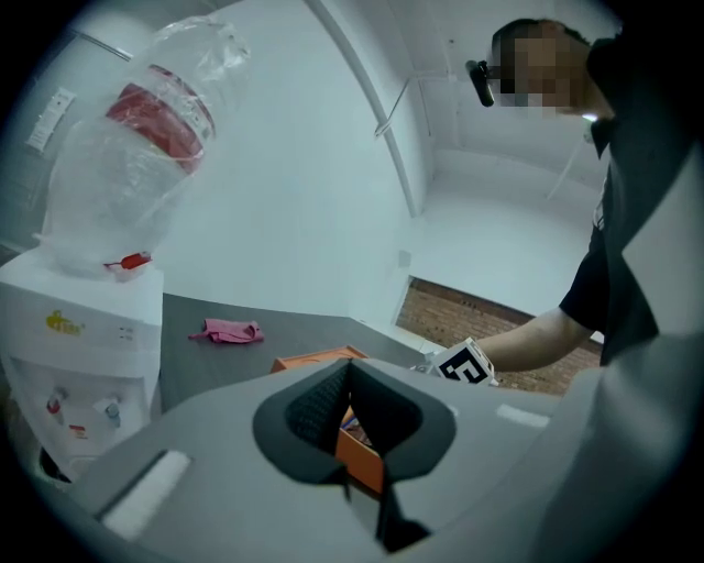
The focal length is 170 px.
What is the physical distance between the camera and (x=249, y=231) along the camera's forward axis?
52.2cm

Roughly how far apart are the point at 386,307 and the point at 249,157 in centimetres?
166.9

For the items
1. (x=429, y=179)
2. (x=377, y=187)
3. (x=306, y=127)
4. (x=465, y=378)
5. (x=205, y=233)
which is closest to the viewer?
(x=465, y=378)

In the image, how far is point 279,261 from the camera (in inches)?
26.13

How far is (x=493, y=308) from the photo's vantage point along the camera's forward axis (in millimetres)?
1391

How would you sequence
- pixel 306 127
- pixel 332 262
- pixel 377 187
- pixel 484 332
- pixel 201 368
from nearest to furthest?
pixel 201 368, pixel 306 127, pixel 332 262, pixel 377 187, pixel 484 332

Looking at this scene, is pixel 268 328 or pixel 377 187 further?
pixel 377 187

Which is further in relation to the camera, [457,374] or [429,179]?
[429,179]

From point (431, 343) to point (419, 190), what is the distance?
154.1 centimetres

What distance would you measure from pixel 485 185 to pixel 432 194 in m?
0.691

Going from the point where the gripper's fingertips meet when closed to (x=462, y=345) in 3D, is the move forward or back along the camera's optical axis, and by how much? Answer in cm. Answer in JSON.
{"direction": "forward", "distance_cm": 8.5}

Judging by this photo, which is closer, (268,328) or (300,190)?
(268,328)

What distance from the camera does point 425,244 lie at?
175.4 cm

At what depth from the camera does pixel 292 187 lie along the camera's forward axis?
594 millimetres

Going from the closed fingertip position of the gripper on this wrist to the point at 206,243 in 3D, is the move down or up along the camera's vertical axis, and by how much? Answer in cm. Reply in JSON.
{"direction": "up", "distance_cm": 16.0}

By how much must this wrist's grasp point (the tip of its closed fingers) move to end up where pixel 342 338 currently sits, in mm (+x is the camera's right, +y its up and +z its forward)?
(-31, -215, 615)

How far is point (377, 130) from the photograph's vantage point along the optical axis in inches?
33.21

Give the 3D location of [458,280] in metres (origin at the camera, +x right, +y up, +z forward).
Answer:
(1.124, -0.025, 1.525)

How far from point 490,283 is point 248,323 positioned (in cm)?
193.9

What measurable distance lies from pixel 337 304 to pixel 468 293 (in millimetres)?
1330

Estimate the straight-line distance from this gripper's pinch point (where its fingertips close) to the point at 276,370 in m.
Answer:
0.185

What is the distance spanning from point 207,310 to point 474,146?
2653mm

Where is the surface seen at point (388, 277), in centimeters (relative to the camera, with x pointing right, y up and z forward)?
(42.1, 0.9, 168.4)

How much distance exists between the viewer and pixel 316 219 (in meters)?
0.744

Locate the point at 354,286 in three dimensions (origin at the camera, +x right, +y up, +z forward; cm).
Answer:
(5.0, -5.7, 120.1)

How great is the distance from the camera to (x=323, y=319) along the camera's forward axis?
0.921 m

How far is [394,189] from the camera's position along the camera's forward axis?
1.245 m
